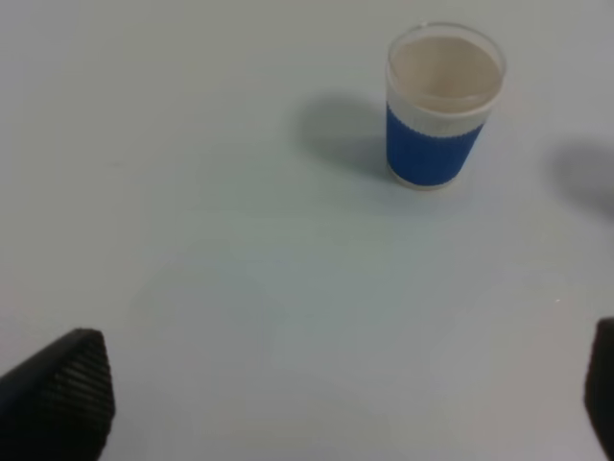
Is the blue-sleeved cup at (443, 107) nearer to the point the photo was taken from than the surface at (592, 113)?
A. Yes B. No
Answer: A.
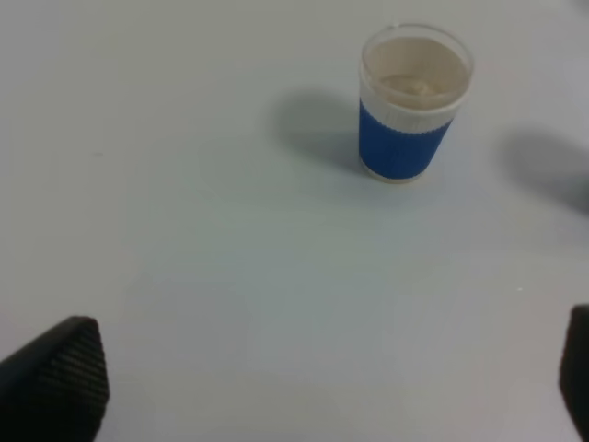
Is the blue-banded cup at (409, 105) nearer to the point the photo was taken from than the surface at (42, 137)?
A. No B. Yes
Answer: B.
